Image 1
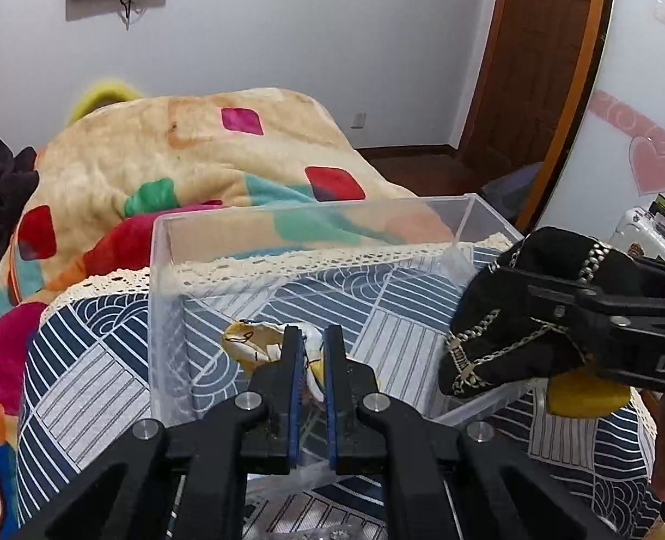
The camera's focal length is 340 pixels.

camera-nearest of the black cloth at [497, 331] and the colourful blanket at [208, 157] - the black cloth
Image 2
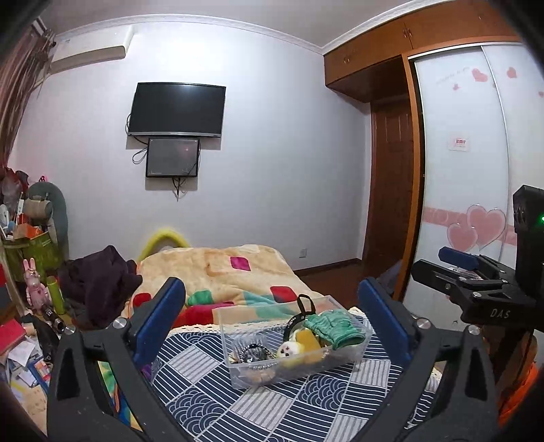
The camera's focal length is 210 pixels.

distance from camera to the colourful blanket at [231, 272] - 81 centimeters
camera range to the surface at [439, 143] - 97 centimeters
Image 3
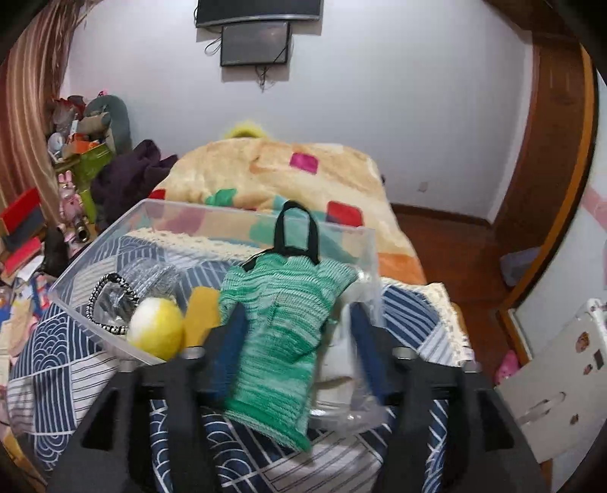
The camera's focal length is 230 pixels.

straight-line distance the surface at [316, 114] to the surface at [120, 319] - 145 centimeters
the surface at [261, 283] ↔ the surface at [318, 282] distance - 3 centimeters
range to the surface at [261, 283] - 12 centimeters
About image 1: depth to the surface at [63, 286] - 34 centimeters
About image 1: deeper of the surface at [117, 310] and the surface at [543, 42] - the surface at [543, 42]
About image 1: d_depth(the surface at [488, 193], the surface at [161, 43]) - 71 centimeters
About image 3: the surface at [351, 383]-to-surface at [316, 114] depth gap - 115 centimeters
